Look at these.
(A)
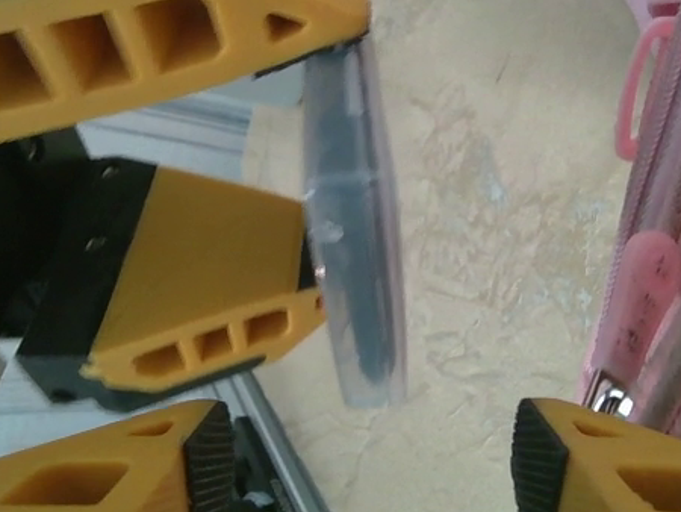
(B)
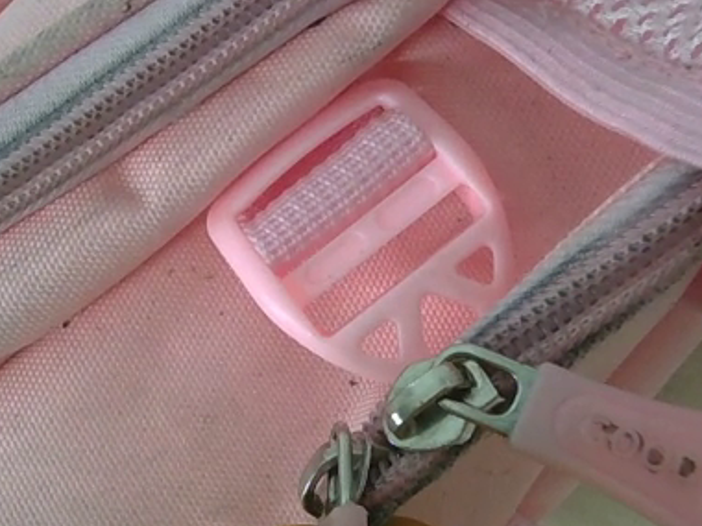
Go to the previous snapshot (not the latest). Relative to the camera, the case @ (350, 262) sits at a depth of 8.2 cm.
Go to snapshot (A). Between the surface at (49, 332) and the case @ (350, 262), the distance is 8.0 cm.
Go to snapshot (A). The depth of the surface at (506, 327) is 24.6 cm.
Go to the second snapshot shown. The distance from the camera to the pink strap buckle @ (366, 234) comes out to 12.6 cm.
